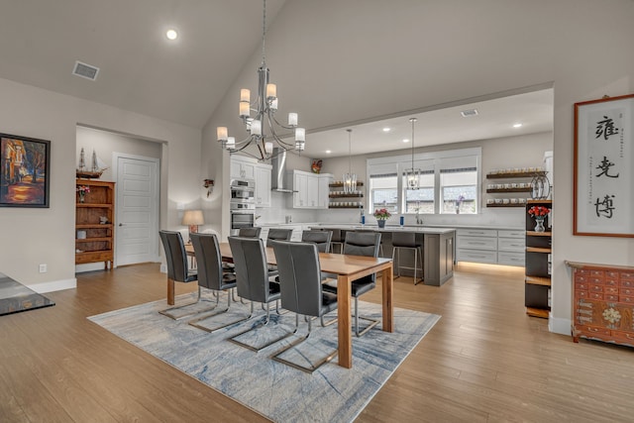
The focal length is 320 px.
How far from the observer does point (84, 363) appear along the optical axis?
7.93ft

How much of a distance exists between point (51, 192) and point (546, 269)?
21.7 ft

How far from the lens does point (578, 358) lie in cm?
256

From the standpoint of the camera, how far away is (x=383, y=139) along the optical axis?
7035mm

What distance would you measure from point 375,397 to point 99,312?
3.26m

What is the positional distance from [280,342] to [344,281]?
0.92m

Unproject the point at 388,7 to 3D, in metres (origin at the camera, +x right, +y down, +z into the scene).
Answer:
(0.89, -2.54, 3.95)

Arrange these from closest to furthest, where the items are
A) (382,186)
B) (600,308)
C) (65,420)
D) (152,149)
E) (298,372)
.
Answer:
1. (65,420)
2. (298,372)
3. (600,308)
4. (152,149)
5. (382,186)

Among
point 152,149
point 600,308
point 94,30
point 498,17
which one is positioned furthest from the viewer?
point 152,149

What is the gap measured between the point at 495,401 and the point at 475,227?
5526 millimetres

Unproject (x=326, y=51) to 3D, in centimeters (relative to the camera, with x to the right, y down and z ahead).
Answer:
(14, -234, 462)

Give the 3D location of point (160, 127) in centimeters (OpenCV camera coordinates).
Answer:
(-289, -156, 587)

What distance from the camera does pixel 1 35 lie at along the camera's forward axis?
3818 millimetres

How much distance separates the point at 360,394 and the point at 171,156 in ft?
18.0

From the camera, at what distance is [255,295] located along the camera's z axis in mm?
2848

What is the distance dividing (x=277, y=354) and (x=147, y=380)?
942 mm

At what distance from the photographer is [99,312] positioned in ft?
11.8

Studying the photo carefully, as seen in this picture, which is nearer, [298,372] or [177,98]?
[298,372]

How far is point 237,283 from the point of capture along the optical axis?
2994 millimetres

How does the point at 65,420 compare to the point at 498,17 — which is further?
the point at 498,17

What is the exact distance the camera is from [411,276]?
5598 millimetres

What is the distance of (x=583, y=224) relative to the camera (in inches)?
118

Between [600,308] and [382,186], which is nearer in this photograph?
[600,308]
